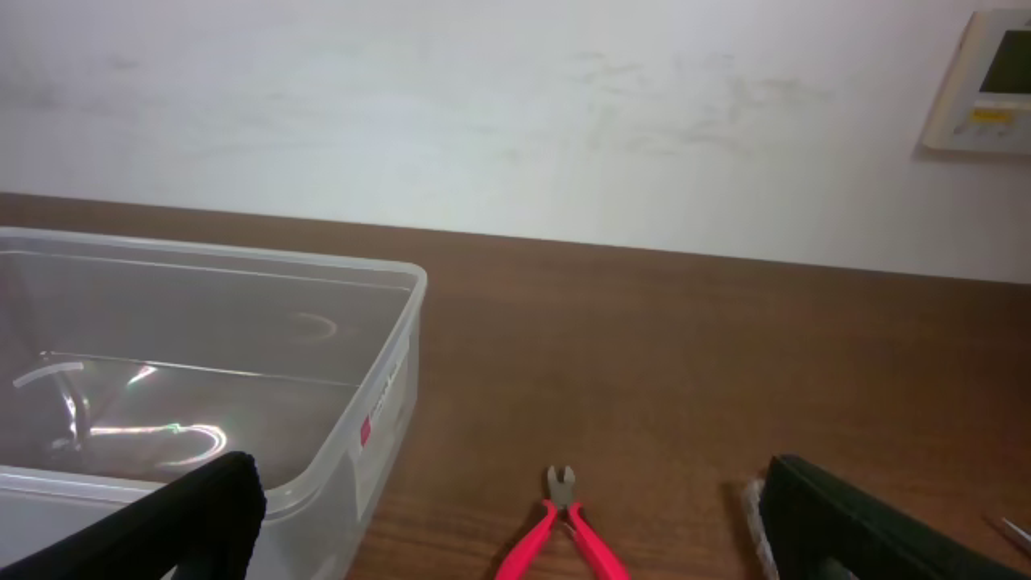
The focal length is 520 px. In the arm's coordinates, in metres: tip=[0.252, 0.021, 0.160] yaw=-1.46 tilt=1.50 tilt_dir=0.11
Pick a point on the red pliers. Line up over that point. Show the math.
Red pliers: pixel (600, 556)
Going straight down, the gripper lands: below the picture
Gap right in the picture ≈ 0.051 m
Gap up in the picture ≈ 0.096 m
Picture right, in the arm's axes = (cos(yaw), sin(yaw)) = (cos(-1.46), sin(-1.46)) = (0.111, -0.994)
Picture up, in the arm's axes = (-sin(yaw), cos(yaw)) = (0.994, 0.111)
Move = gap right × picture right + gap up × picture up = 0.051 × (0.111, -0.994) + 0.096 × (0.994, 0.111) = (0.101, -0.040) m
New position = tip + move = (0.252, 0.021) + (0.101, -0.040) = (0.353, -0.019) m
Length of the move = √(0.101² + (-0.040)²) = 0.109 m
Lined up before moving (within 0.02 m)? 0.109 ≥ 0.02, so no
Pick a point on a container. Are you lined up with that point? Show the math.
Container: pixel (190, 352)
Going straight down, the gripper lands: below the picture
Gap right in the picture ≈ -0.231 m
Gap up in the picture ≈ 0.243 m
Picture right, in the arm's axes = (cos(yaw), sin(yaw)) = (cos(-1.46), sin(-1.46)) = (0.111, -0.994)
Picture up, in the arm's axes = (-sin(yaw), cos(yaw)) = (0.994, 0.111)
Move = gap right × picture right + gap up × picture up = -0.231 × (0.111, -0.994) + 0.243 × (0.994, 0.111) = (0.216, 0.257) m
New position = tip + move = (0.252, 0.021) + (0.216, 0.257) = (0.468, 0.278) m
Length of the move = √(0.216² + 0.257²) = 0.336 m
Lined up (within 0.02 m)? 0.336 ≥ 0.02, so no
